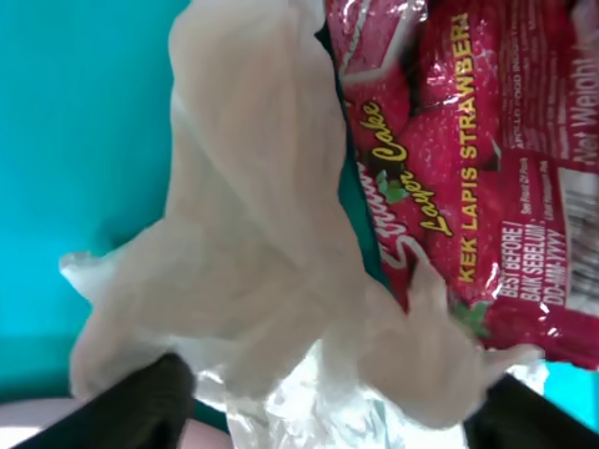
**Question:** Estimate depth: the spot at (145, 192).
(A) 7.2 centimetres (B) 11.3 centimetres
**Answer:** B

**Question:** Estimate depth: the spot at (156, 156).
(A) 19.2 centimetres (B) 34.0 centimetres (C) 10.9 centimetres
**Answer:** C

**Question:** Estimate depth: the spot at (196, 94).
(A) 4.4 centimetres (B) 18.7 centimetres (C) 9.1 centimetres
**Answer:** C

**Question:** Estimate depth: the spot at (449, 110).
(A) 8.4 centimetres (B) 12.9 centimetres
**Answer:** A

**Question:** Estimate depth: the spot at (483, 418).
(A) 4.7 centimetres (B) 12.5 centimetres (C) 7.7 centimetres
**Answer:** C

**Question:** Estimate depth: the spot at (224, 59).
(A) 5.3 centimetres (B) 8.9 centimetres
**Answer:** B

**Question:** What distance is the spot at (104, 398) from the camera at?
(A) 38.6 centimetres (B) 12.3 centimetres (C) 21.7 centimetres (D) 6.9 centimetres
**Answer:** D

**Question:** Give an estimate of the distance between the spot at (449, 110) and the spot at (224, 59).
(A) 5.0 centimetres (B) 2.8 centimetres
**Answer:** A

